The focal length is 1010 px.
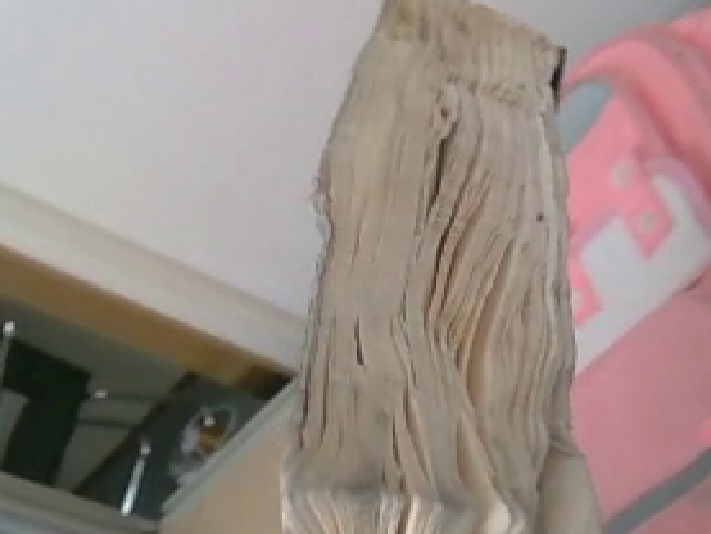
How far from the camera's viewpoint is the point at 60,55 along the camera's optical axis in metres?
0.726

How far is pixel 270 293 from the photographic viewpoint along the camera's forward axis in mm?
920

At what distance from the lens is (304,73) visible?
741mm

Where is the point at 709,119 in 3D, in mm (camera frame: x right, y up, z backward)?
(173, 72, -492)

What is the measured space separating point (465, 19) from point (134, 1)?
63.4 cm

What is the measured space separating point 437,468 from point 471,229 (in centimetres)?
2.2

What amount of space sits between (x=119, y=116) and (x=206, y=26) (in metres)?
0.105

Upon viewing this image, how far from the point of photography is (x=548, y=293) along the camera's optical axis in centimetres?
8.2

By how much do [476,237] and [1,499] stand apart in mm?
977

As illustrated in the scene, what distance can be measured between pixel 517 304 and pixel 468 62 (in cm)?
2.6

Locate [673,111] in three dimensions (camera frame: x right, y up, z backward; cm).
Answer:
(16.1, 7.8, -51.0)

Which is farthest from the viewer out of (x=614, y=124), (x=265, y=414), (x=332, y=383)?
(x=265, y=414)

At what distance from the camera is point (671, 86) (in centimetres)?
51.8

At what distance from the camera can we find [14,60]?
0.726m

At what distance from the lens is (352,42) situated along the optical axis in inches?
28.39

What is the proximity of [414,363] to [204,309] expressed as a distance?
2.831 feet

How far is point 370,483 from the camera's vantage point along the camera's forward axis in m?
0.069

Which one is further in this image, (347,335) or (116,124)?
(116,124)

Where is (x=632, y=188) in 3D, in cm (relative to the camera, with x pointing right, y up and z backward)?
(13.9, 3.9, -50.3)

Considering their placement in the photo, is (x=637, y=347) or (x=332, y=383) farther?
(x=637, y=347)

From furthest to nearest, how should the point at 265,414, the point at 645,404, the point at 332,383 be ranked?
the point at 265,414
the point at 645,404
the point at 332,383

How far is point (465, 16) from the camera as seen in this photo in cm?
9.9

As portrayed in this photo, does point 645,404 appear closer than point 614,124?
Yes
